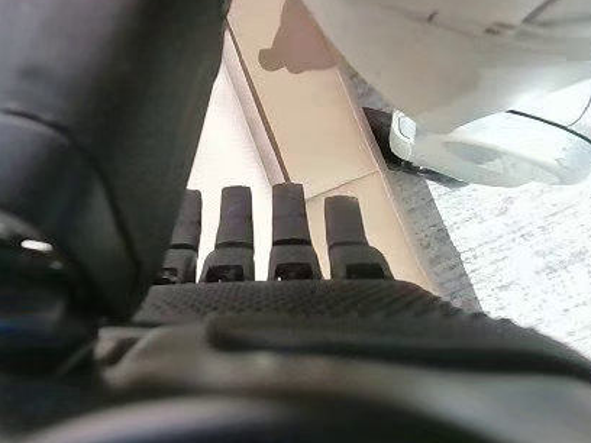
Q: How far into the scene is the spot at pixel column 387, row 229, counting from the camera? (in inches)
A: Approx. 14.1 in
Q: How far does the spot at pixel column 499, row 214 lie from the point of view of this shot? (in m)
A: Approx. 0.532 m
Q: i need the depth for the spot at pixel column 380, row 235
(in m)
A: Approx. 0.360 m
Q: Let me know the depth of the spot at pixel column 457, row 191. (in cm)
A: Approx. 53.7 cm
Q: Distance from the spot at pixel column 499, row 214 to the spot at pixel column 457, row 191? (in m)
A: Approx. 0.049 m
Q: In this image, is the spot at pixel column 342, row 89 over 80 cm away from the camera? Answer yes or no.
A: No
